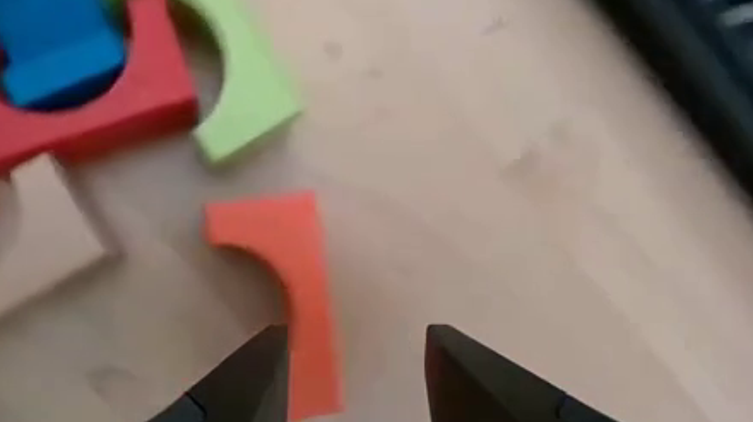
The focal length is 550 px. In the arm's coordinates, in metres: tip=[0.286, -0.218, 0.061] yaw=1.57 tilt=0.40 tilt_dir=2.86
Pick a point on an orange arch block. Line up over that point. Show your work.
Orange arch block: at (269, 228)
Going straight down, the gripper lands at: (328, 322)
Error right in the picture ≈ -0.016 m
Error up in the picture ≈ 0.025 m
Picture right, in the arm's axes = (cos(yaw), sin(yaw)) = (cos(1.57), sin(1.57)) = (0.001, 1.000)
Picture up, in the arm's axes = (-sin(yaw), cos(yaw)) = (-1.000, 0.001)
Move = error right × picture right + error up × picture up = -0.016 × (0.001, 1.000) + 0.025 × (-1.000, 0.001) = (-0.025, -0.016) m
Target = tip + move = (0.286, -0.218) + (-0.025, -0.016) = (0.261, -0.234) m
Distance to move = √((-0.025)² + (-0.016)²) = 0.030 m
Already lined up (within 0.02 m)? 0.030 ≥ 0.02, so no
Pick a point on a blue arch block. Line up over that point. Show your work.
Blue arch block: at (45, 7)
Going straight down, the gripper lands at: (328, 322)
Error right in the picture ≈ -0.073 m
Error up in the picture ≈ 0.080 m
Picture right, in the arm's axes = (cos(yaw), sin(yaw)) = (cos(1.57), sin(1.57)) = (0.001, 1.000)
Picture up, in the arm's axes = (-sin(yaw), cos(yaw)) = (-1.000, 0.001)
Move = error right × picture right + error up × picture up = -0.073 × (0.001, 1.000) + 0.080 × (-1.000, 0.001) = (-0.080, -0.073) m
Target = tip + move = (0.286, -0.218) + (-0.080, -0.073) = (0.206, -0.291) m
Distance to move = √((-0.080)² + (-0.073)²) = 0.108 m
Already lined up (within 0.02 m)? 0.108 ≥ 0.02, so no
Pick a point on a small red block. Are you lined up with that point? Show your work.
Small red block: at (148, 108)
Going straight down, the gripper lands at: (328, 322)
Error right in the picture ≈ -0.047 m
Error up in the picture ≈ 0.055 m
Picture right, in the arm's axes = (cos(yaw), sin(yaw)) = (cos(1.57), sin(1.57)) = (0.001, 1.000)
Picture up, in the arm's axes = (-sin(yaw), cos(yaw)) = (-1.000, 0.001)
Move = error right × picture right + error up × picture up = -0.047 × (0.001, 1.000) + 0.055 × (-1.000, 0.001) = (-0.055, -0.047) m
Target = tip + move = (0.286, -0.218) + (-0.055, -0.047) = (0.231, -0.265) m
Distance to move = √((-0.055)² + (-0.047)²) = 0.072 m
Lined up (within 0.02 m)? 0.072 ≥ 0.02, so no
